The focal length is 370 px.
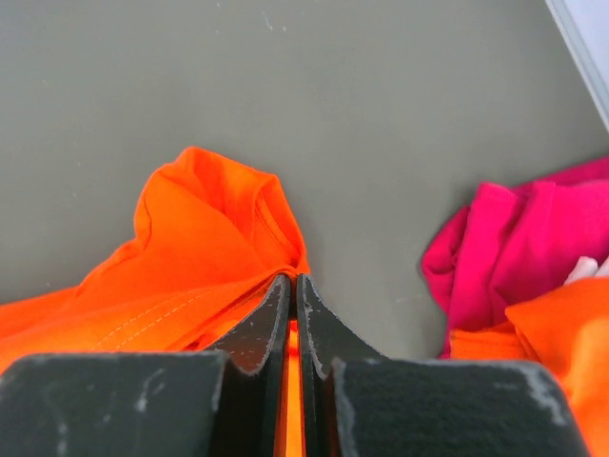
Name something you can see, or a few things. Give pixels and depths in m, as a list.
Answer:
- magenta-pink t-shirt (514, 248): 0.269 m

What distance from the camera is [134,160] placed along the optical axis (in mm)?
330

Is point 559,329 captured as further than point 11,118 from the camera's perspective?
No

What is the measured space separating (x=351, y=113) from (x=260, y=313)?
0.887ft

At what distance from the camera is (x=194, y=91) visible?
1.108ft

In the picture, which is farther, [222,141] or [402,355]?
[222,141]

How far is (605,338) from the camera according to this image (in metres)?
0.191

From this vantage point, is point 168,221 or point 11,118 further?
point 11,118

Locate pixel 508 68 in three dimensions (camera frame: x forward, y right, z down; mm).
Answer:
(337, 187, -149)

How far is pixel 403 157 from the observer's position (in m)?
0.327

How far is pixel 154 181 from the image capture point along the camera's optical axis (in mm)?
293

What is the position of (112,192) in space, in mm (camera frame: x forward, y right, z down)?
(327, -169, -34)

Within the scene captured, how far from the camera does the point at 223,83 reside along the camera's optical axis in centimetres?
33.8

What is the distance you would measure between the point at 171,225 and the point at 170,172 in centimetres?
4.3

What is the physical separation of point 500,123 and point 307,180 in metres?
0.180

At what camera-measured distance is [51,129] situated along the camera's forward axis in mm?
335

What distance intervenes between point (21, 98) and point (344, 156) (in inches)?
11.87

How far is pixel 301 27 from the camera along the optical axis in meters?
0.345
